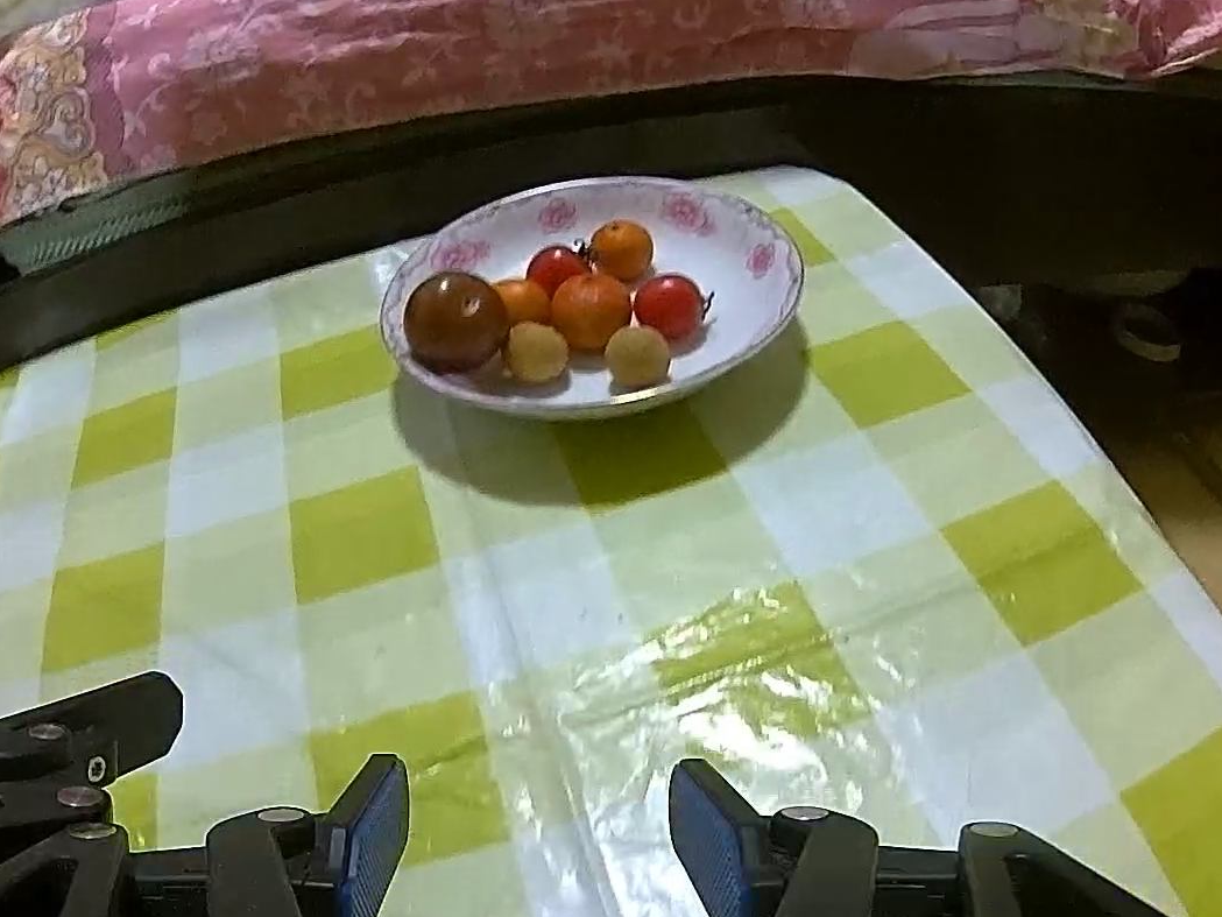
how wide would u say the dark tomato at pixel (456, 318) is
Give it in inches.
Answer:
It measures about 1.7 inches.
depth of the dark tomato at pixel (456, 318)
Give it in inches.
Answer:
Estimated at 12.8 inches.
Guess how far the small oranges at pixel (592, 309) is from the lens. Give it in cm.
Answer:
That's 34.5 centimetres.
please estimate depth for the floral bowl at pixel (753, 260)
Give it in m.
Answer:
Roughly 0.368 metres from the viewpoint.
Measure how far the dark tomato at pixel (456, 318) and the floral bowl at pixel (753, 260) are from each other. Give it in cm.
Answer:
That's roughly 14.3 centimetres.
